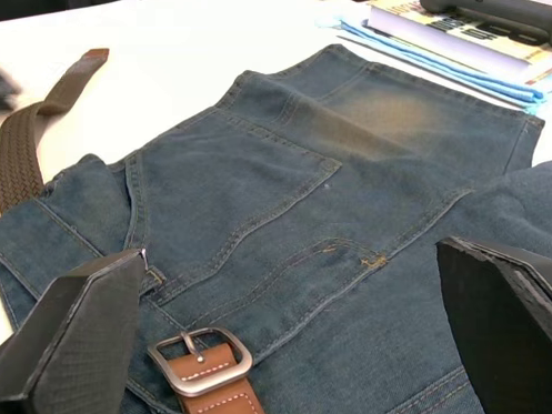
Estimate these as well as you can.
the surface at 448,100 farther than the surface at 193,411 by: 28 centimetres
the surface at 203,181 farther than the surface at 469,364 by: 26 centimetres
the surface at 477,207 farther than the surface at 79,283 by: 25 centimetres
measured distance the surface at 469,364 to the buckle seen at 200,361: 15 centimetres
